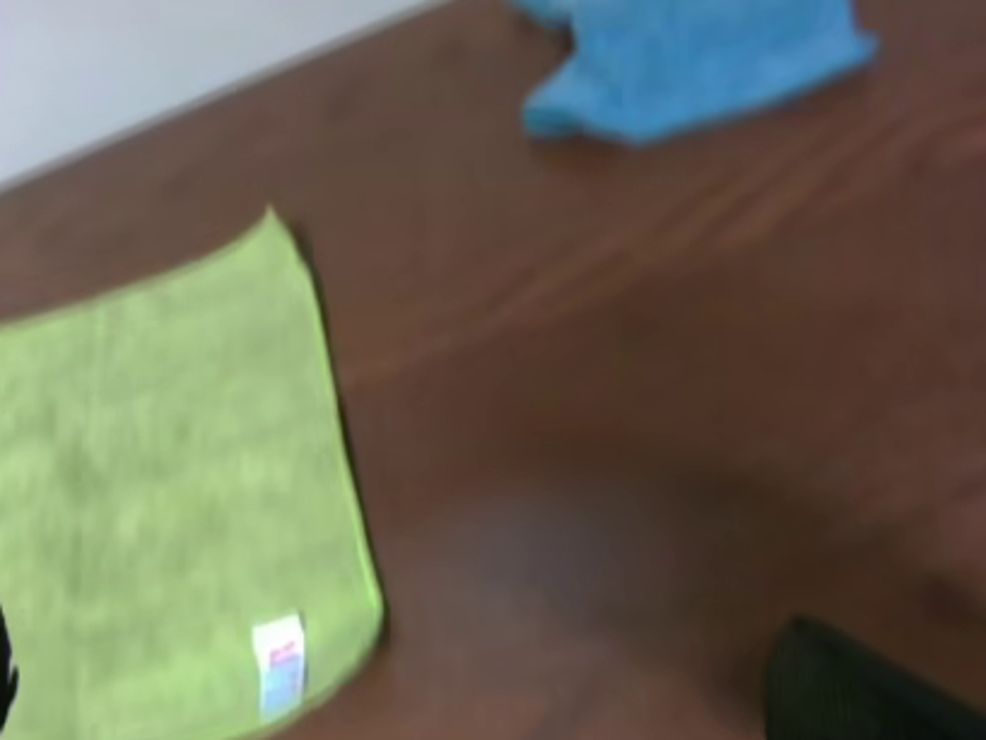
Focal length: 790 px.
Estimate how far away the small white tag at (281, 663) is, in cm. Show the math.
Physical size ≈ 4.0 cm
Endpoints: (276, 619), (287, 713)
Size in pixels = sqrt((287 - 276)^2 + (713 - 619)^2) = 95 px
Distance = focal length * physical size / size in pixels = 790 * 4.0 / 95 = 33.3 cm
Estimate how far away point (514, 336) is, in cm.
40.5
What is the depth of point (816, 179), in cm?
40.6
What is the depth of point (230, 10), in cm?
62.2
